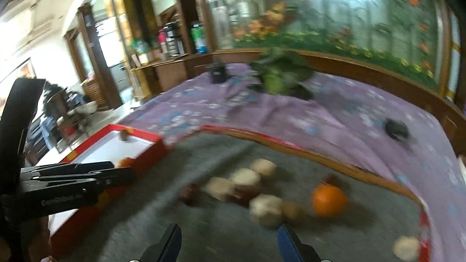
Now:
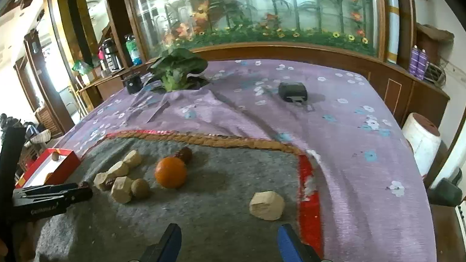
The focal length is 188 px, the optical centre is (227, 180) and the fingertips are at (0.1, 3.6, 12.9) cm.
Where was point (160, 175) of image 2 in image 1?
[324, 205]
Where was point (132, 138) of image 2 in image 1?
[251, 141]
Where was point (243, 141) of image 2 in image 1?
[378, 178]
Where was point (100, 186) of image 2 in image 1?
[221, 195]
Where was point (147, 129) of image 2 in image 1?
[270, 136]
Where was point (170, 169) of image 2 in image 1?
[336, 201]
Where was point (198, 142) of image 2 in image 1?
[339, 169]
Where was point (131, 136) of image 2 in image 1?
[248, 137]
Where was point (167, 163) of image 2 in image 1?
[333, 194]
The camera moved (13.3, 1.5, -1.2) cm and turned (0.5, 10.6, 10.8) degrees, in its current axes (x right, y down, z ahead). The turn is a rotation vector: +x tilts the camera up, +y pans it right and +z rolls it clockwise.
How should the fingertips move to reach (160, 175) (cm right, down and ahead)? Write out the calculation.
In image 1: (324, 205)
Lens distortion: too large to triangulate
Estimated depth ≈ 18.4 cm
Right of the camera ≈ -6.9 cm
Down from the camera ≈ -0.5 cm
From the fingertips = (right, down, depth) − fingertips = (-6.9, -0.5, 18.4) − (0.1, 3.6, 12.9) = (-7.0, -4.1, 5.5) cm
Between the fingers? no
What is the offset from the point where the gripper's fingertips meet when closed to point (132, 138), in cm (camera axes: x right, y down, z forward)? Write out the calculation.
In image 1: (251, 141)
Lens distortion: too large to triangulate
Estimated depth ≈ 28.0 cm
Right of the camera ≈ -15.8 cm
Down from the camera ≈ -7.0 cm
From the fingertips = (right, down, depth) − fingertips = (-15.8, -7.0, 28.0) − (0.1, 3.6, 12.9) = (-15.9, -10.6, 15.1) cm
Between the fingers? no
